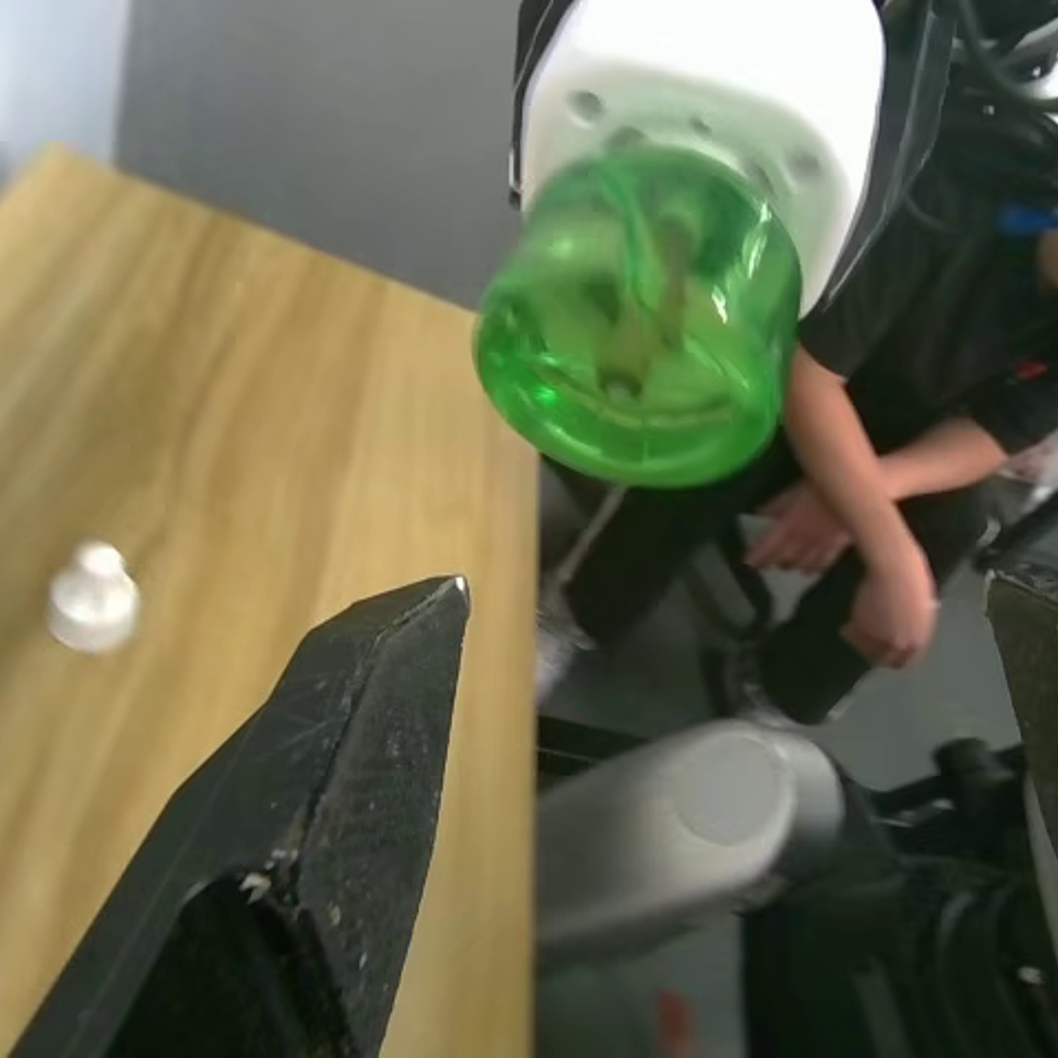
Suppose the camera faces due south. Is the small white cap located at <93, 607> on the east or west side of the green translucent liquid bottle located at <587, 362>?
A. east B. west
=> A.
If this photo were mirrored side-to-side, on which side of centre would the small white cap located at <93, 607> be: left or right?
A. left B. right
=> B.
Reading the image line by line, starting at the top like a page of text, which of the small white cap located at <93, 607> or the green translucent liquid bottle located at <587, 362> comes later?
A. the small white cap B. the green translucent liquid bottle
=> A.
Suppose a depth sensor read the small white cap located at <93, 607> as exactly as far away as the green translucent liquid bottle located at <587, 362>, and the reading for the green translucent liquid bottle located at <587, 362> was accurate. Was the reading for the small white cap located at <93, 607> too low or too high?
A. too low B. too high
=> A.
Towing the green translucent liquid bottle located at <587, 362> and the small white cap located at <93, 607> away from the lens together, is the small white cap located at <93, 607> the trailing one?
A. no B. yes
=> A.
